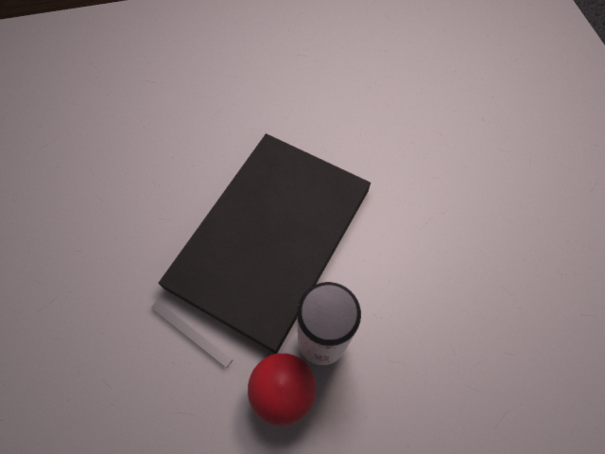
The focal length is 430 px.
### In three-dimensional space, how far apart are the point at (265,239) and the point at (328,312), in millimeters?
168 mm

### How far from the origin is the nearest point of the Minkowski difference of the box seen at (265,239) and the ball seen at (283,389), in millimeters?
6 mm

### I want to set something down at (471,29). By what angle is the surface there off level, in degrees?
0°

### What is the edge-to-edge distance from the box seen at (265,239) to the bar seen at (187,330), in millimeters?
15 mm

